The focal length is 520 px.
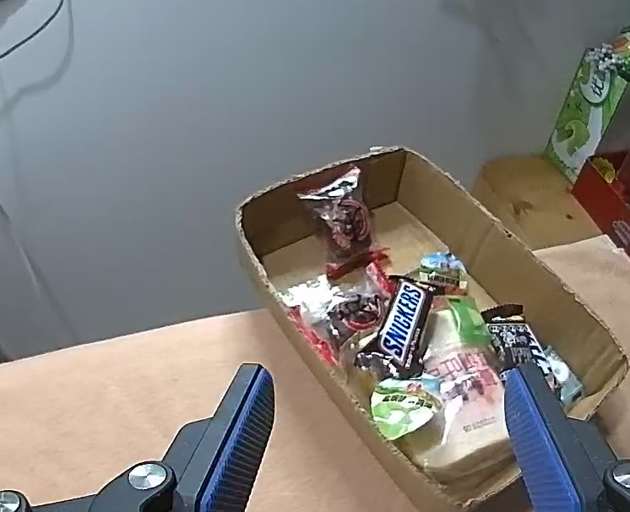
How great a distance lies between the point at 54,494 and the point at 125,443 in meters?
0.063

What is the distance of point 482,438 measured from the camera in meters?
0.280

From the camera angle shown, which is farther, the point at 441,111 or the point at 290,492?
the point at 441,111

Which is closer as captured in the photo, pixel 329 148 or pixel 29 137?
pixel 29 137

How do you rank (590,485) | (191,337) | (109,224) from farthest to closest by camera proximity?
(109,224), (191,337), (590,485)

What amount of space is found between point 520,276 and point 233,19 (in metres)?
0.460

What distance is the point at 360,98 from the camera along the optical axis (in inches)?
28.94

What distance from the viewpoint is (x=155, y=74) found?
61.7 centimetres

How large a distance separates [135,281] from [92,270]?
8.4cm

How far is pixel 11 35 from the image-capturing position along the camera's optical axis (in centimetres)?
51.1

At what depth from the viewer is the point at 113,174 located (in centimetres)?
71.1

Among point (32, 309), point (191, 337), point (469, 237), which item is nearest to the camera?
point (191, 337)

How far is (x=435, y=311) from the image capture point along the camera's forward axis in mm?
348

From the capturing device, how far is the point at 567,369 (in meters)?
0.344

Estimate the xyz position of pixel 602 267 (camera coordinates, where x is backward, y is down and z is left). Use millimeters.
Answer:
(-422, 12, -261)

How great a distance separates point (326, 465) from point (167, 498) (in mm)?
250

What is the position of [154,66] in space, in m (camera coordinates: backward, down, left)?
(-0.610, -0.236, 0.209)

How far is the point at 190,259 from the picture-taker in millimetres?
882

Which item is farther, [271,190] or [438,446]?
[271,190]

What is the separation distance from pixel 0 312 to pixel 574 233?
1.038m

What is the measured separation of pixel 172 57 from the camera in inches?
23.93

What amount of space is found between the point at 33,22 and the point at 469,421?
0.613 meters

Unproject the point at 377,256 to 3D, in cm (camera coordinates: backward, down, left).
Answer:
(-41.6, 0.0, -5.0)
